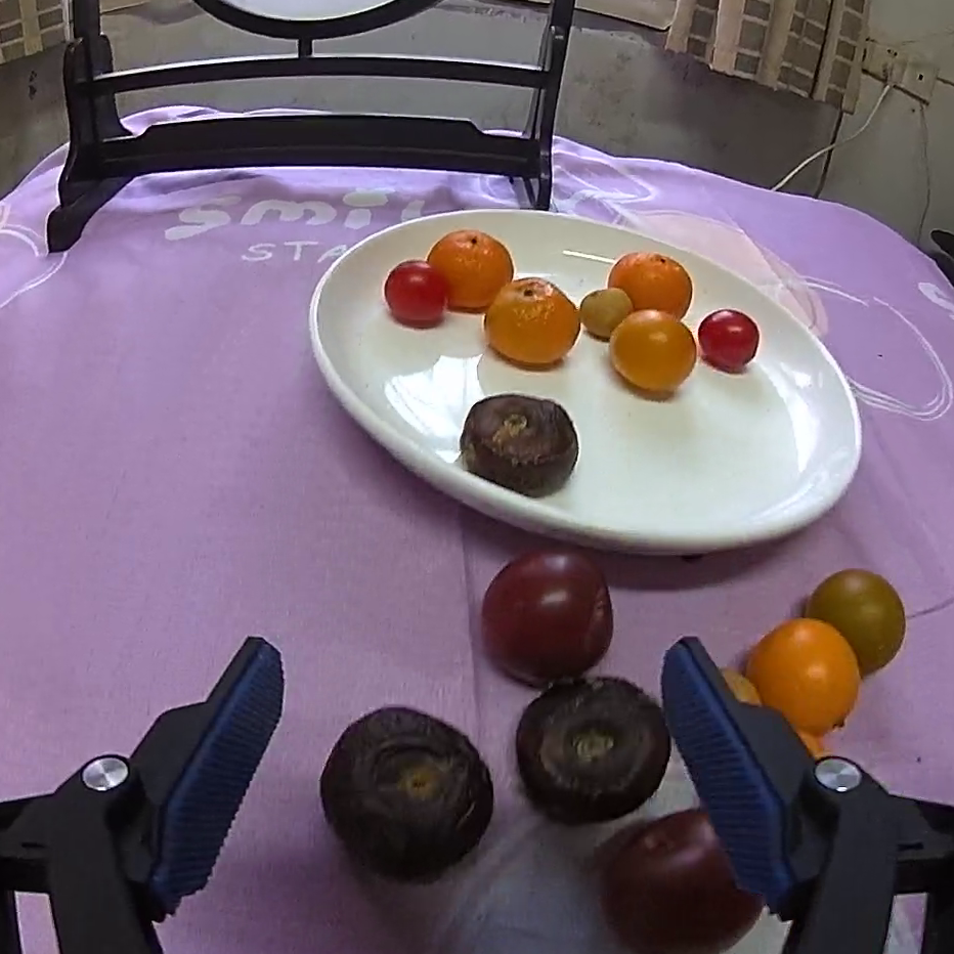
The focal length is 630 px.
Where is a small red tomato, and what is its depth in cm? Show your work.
Location: (414, 293)
Edges: (383, 289), (447, 297)
Size in pixels = √((447 − 383)² + (297 − 289)²) = 64 px
True size ≈ 3.0 cm
Distance from the camera = focal length × true size / size in pixels = 630 × 3.0 / 64 = 29.5 cm
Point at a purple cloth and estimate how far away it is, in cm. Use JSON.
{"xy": [15, 528], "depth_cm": 19.4}
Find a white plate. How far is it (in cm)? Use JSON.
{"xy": [726, 464], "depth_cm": 25.7}
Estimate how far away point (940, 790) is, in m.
0.162
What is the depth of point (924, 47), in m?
0.737
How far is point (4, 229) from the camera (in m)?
0.345
